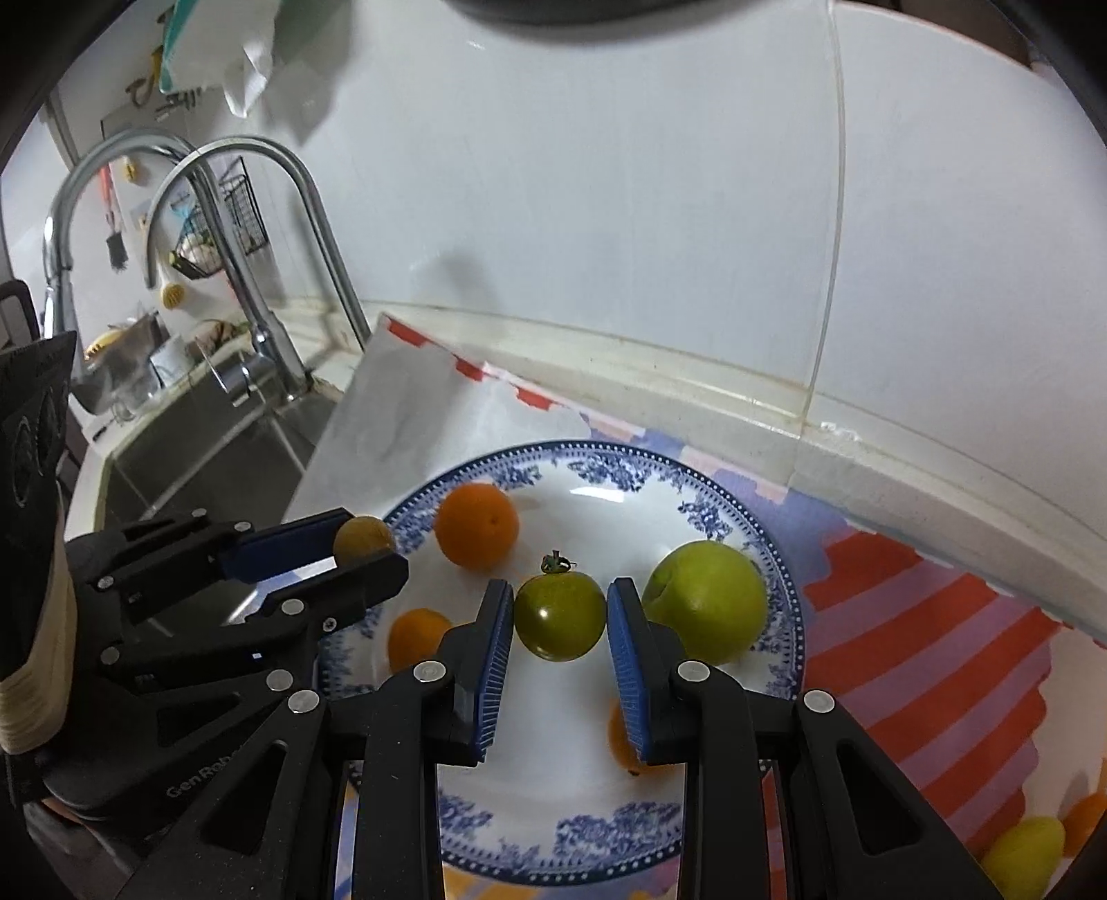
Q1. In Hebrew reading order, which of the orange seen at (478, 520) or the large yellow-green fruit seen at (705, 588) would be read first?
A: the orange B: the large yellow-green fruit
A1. B: the large yellow-green fruit

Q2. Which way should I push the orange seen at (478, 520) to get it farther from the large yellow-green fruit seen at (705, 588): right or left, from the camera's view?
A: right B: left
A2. B: left

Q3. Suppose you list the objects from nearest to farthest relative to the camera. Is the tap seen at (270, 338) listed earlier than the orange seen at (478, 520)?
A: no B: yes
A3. A: no

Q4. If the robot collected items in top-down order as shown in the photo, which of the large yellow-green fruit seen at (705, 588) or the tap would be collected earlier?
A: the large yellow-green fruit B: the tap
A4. B: the tap

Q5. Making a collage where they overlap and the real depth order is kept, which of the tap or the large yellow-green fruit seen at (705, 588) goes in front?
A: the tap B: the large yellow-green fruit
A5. B: the large yellow-green fruit

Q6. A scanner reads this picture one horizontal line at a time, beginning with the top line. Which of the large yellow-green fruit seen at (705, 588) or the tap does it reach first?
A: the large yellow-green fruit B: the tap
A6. B: the tap

